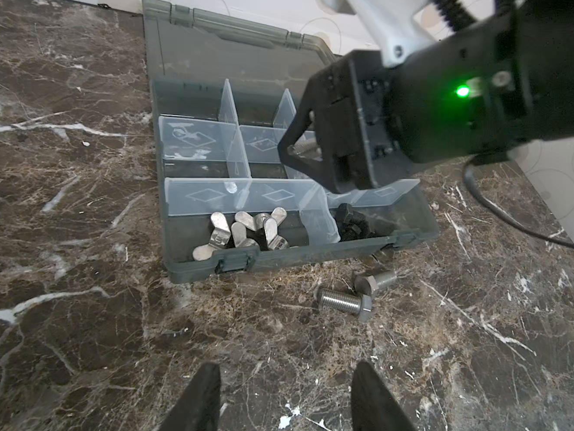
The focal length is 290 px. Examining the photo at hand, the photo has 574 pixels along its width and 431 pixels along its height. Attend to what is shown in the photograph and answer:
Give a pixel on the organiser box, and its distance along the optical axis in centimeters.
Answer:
[277, 261], 26.1 centimeters

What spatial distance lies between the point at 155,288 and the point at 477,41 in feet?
0.86

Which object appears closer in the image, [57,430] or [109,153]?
[57,430]

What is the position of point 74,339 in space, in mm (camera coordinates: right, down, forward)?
(-154, 84, 211)

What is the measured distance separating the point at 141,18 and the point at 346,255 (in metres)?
0.41

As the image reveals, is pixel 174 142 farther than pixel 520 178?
No

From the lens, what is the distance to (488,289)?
394mm

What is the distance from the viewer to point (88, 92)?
0.32 metres

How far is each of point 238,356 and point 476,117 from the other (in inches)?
8.95

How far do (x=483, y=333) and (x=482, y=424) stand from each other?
0.311 feet

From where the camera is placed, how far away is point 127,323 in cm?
22.8

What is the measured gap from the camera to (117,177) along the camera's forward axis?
28.1 cm

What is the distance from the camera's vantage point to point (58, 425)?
0.616ft

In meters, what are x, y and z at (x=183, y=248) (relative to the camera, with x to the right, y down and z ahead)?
(-0.096, 0.028, 0.269)

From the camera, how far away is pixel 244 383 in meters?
0.24

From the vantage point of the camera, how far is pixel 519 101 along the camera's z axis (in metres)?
0.12

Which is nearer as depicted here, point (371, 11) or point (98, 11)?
point (371, 11)

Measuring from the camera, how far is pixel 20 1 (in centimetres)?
34.0
